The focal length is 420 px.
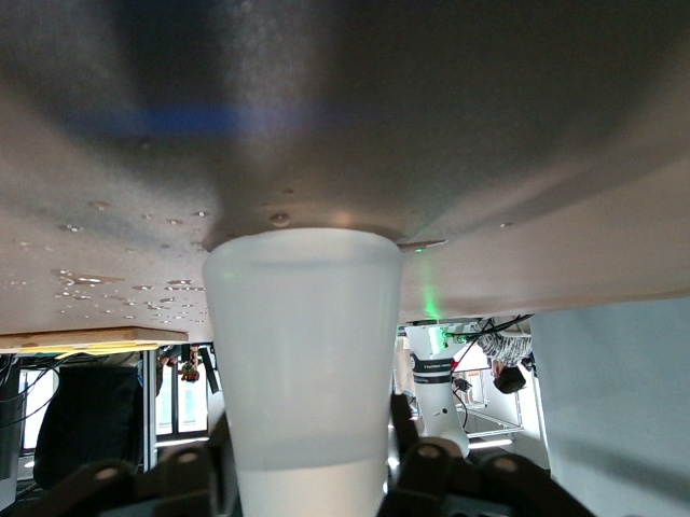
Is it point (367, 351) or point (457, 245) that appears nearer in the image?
point (367, 351)

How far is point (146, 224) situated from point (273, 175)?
0.047 meters

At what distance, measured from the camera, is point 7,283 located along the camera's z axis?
6.92 inches

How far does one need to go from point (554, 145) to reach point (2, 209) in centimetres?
11.6

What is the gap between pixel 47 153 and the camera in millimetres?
67

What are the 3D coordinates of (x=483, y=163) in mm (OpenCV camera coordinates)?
(28, -20, 86)

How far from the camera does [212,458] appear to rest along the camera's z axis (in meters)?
0.117

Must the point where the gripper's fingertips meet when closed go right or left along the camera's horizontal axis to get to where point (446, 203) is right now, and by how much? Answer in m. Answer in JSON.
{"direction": "right", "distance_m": 0.037}

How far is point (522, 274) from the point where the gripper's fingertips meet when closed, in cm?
17.7

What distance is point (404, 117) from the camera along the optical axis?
66mm

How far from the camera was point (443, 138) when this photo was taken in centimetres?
7.4

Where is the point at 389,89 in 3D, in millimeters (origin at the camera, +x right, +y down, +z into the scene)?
(6, -24, 59)

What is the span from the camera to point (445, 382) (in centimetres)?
122.7

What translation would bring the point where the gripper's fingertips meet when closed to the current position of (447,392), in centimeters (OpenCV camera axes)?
(30.6, 33.0, 106.0)

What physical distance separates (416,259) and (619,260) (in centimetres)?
13.6

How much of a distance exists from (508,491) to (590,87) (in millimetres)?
87

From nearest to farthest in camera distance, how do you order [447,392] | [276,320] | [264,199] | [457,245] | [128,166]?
[128,166] < [264,199] < [276,320] < [457,245] < [447,392]

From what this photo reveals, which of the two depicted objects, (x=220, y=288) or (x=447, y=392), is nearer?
(x=220, y=288)

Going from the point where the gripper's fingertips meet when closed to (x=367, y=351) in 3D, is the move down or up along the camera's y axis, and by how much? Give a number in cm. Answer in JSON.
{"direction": "up", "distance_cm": 3.2}

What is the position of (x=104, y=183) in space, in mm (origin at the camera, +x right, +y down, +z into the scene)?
(-48, -15, 81)

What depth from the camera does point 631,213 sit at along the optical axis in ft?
0.442

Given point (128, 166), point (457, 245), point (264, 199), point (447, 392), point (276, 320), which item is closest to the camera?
point (128, 166)

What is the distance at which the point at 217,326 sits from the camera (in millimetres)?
135

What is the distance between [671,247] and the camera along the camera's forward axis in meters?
0.208

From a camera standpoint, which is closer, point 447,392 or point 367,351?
point 367,351

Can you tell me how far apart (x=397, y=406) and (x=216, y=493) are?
6.3 cm
